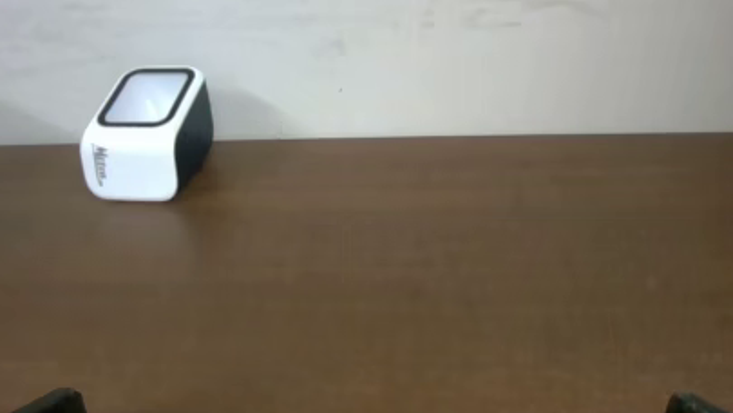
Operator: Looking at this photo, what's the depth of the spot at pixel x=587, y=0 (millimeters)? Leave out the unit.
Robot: 561
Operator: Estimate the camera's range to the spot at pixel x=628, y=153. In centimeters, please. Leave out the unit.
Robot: 56.9
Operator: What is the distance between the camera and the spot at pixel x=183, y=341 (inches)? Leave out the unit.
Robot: 14.4
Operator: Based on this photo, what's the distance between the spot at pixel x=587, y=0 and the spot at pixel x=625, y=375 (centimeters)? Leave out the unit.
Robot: 38.5
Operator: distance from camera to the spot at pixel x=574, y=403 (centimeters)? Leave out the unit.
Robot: 30.6
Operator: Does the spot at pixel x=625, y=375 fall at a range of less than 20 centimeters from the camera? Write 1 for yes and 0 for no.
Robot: 0
